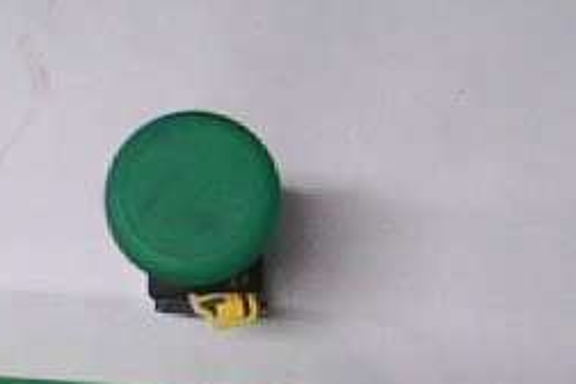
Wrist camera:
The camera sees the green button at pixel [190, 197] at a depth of 9.4in.
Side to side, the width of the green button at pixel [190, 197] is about 1.5in.
